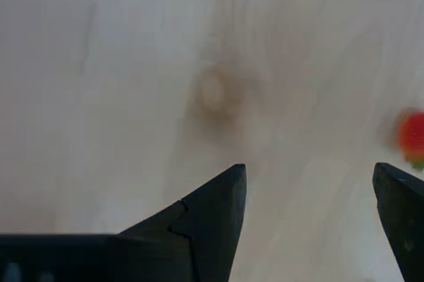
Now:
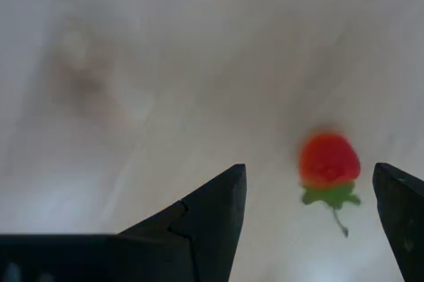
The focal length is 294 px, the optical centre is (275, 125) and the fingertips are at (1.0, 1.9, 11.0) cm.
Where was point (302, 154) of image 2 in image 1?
[401, 134]
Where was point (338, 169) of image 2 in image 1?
out of view
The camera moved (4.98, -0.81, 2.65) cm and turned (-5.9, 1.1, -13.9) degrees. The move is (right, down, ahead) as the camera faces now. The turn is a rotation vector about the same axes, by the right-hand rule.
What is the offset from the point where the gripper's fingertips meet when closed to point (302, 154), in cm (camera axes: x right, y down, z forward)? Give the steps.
Match in image 1: (401, 134)
Lens distortion: small
With the camera's turn undone = (401, 134) rotated by (5.9, -1.1, 13.9) degrees = (392, 133)
Disparity in x = 392 − 302 = 90 px
Pixels from centre = 392 − 275 = 117 px
Depth = (focal length × move right − pixels from centre × move ahead) / disparity = (294 × 4.98 − 117 × 2.65) / 90 = (1464.12 − 310.05) / 90 = 1154.07 / 90 = 12.8 cm
Right of the camera = (x − centre x) × depth / focal length = (302 − 275) × 12.8 / 294 = 1.2 cm
Down from the camera = (y − centre y) × depth / focal length = (154 − 125) × 12.8 / 294 = 1.3 cm
From the fingertips = (right, down, depth) − fingertips = (1.2, 1.3, 12.8) − (1.0, 1.9, 11.0) = (0.2, -0.6, 1.8) cm
Between the fingers? no
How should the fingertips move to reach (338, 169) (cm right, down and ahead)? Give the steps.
Match in image 1: out of view, so can't triangulate
Depth ≈ 13.3 cm
Right of the camera = (x − centre x) × depth / focal length = (338 − 275) × 13.3 / 294 = 2.9 cm
Down from the camera = (y − centre y) × depth / focal length = (169 − 125) × 13.3 / 294 = 2.0 cm
From the fingertips = (right, down, depth) − fingertips = (2.9, 2.0, 13.3) − (1.0, 1.9, 11.0) = (1.9, 0.1, 2.3) cm
Between the fingers? no
